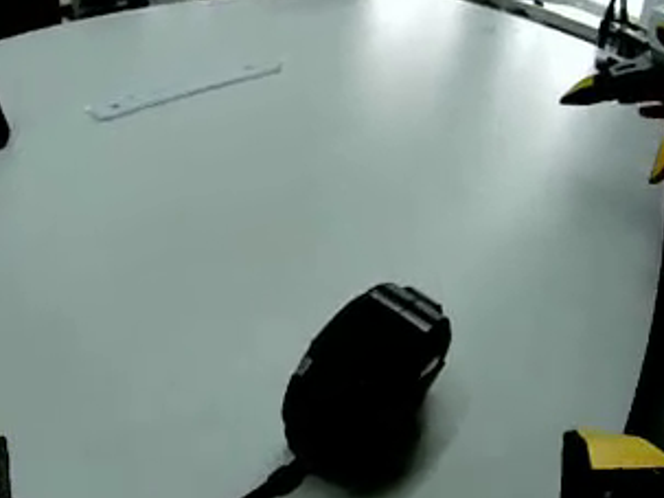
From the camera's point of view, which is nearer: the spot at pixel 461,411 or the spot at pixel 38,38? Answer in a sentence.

Between the spot at pixel 38,38 and the spot at pixel 461,411, the nearer to the camera turns out to be the spot at pixel 461,411.

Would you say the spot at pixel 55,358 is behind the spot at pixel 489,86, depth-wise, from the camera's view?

no

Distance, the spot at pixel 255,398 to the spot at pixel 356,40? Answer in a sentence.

In the real scene, the spot at pixel 255,398 and the spot at pixel 356,40 are separated by 79.0 centimetres, point to point.

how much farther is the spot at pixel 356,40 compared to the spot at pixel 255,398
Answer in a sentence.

Relative to the camera, the spot at pixel 356,40 is deeper than the spot at pixel 255,398 by 61.1 centimetres.

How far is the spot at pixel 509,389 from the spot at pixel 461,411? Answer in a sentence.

The segment joining the spot at pixel 509,389 and the spot at pixel 461,411 has a length of 3.8 centimetres.

